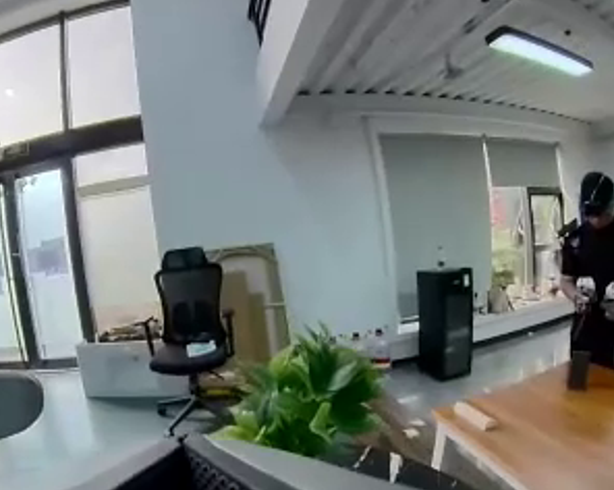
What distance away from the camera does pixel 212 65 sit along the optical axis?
3014 millimetres

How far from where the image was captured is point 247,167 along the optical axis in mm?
3065

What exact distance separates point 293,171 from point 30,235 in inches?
117.15

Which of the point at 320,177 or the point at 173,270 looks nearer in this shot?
the point at 173,270

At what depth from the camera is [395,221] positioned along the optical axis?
3.613 m

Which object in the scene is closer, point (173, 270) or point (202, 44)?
point (173, 270)

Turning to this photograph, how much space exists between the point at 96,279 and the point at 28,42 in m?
3.209

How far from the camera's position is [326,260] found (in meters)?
3.254

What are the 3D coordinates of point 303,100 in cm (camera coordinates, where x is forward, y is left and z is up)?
(321.9, -2.7, 146.9)

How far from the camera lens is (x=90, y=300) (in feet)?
8.995

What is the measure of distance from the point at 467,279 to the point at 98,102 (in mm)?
4289

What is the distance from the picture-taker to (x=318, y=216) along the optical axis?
10.675ft

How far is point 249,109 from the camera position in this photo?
3.099 metres

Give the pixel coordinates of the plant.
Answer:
(314, 389)

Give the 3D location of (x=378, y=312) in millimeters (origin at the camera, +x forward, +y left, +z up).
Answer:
(3426, -775, -694)

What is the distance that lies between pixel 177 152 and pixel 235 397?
2347 millimetres

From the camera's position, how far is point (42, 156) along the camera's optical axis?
8.516ft
